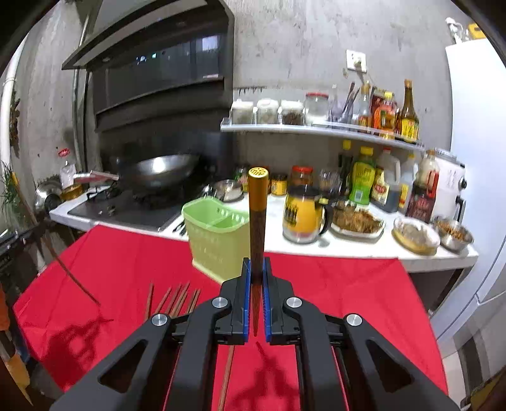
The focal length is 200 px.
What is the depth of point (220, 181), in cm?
80.6
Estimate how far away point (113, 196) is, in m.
0.802
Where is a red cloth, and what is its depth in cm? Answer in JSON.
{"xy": [109, 261], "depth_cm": 39.9}
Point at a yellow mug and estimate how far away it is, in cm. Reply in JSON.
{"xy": [306, 209], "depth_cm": 45.1}
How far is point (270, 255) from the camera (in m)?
0.456
